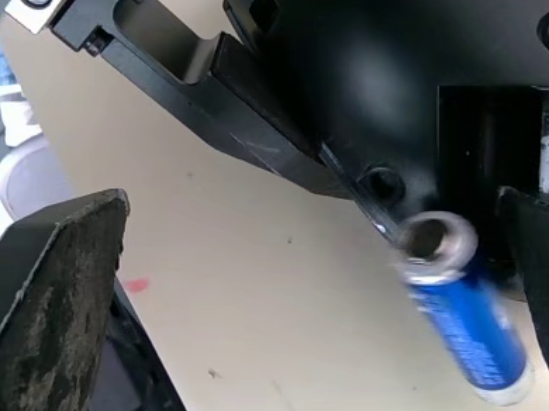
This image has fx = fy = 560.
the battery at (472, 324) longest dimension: 3.9 cm.
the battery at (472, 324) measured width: 1.2 cm.
